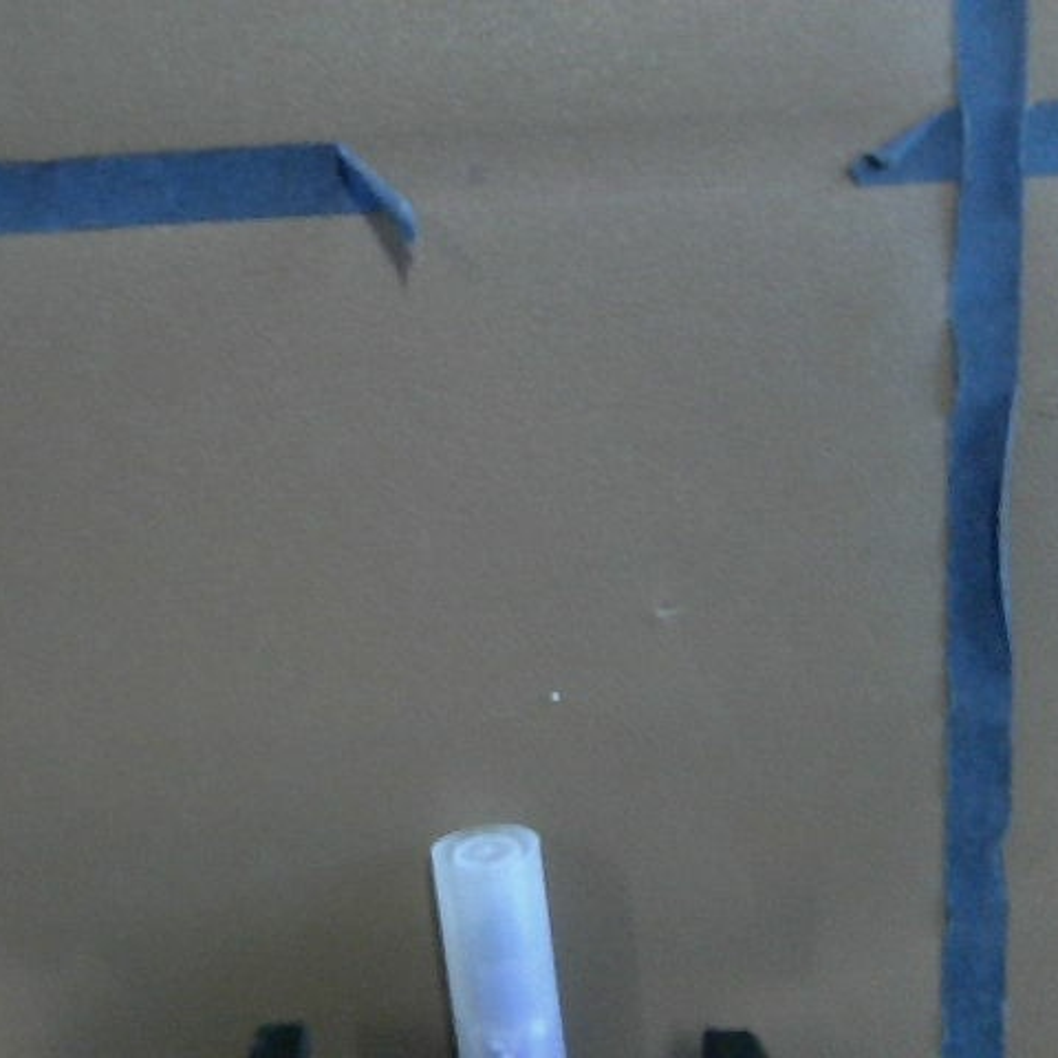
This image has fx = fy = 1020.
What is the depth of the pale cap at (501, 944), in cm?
14.7
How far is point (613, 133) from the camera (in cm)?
14.3
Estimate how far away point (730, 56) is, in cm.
14.2
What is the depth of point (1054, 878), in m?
0.153
